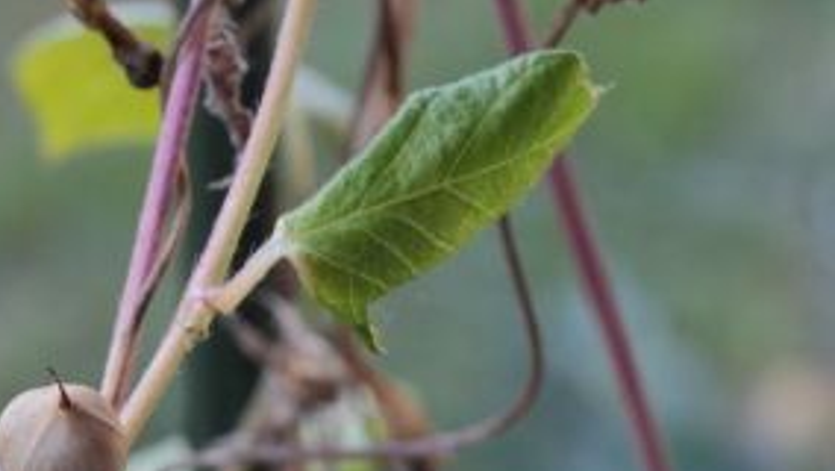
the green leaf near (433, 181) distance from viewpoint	262mm
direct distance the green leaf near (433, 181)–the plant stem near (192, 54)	26mm
